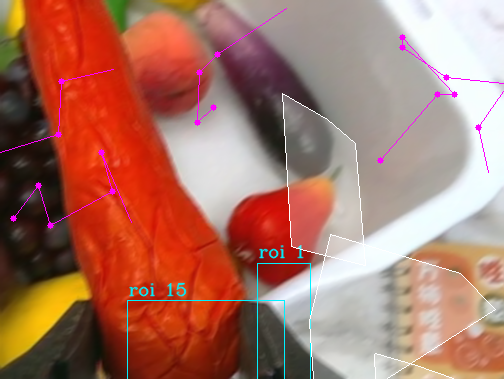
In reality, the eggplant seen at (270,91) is 4.0 cm wide.
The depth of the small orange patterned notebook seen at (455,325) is 38.9 cm.
